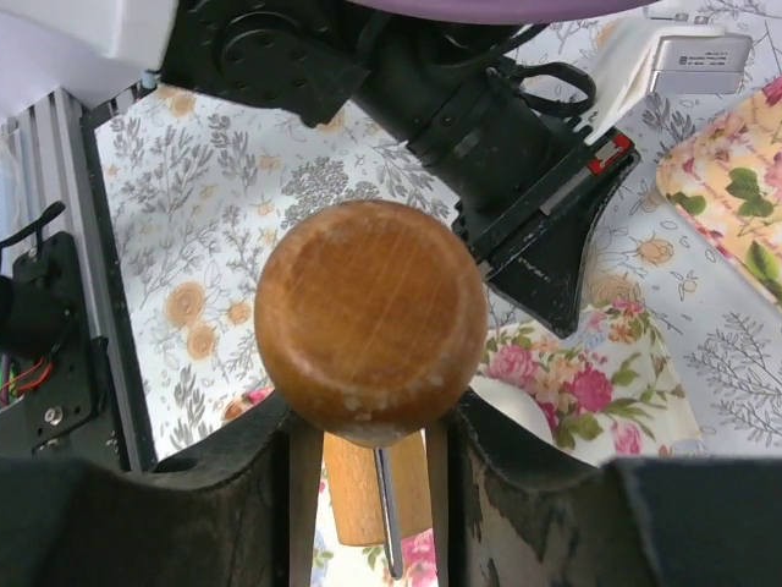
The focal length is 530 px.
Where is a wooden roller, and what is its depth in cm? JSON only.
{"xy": [370, 305], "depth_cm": 8.5}
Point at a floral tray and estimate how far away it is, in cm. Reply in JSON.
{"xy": [777, 177], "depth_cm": 32.3}
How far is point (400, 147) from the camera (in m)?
0.43
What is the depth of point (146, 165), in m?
0.52
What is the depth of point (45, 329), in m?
0.44
